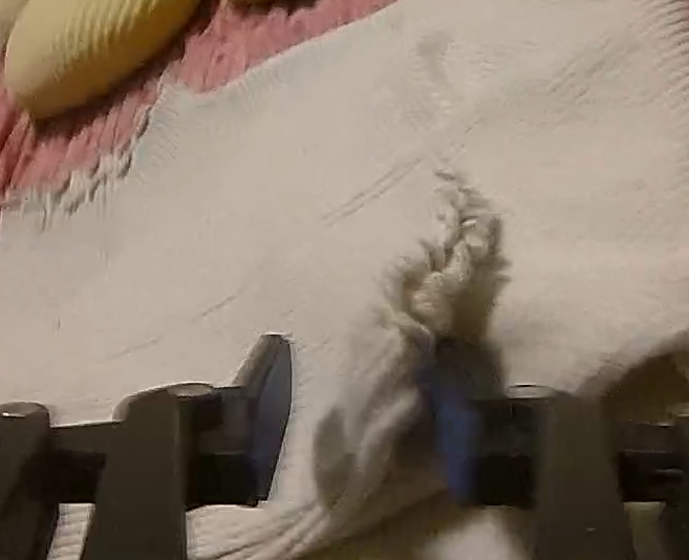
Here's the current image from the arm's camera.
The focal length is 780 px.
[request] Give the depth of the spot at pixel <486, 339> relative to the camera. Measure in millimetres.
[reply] ~143 millimetres
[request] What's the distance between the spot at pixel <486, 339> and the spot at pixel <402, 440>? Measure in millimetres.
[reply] ~24 millimetres
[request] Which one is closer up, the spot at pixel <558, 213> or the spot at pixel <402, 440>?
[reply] the spot at pixel <402, 440>
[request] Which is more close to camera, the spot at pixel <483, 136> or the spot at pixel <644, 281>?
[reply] the spot at pixel <644, 281>
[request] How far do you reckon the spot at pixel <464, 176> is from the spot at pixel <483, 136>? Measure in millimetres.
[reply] ~14 millimetres
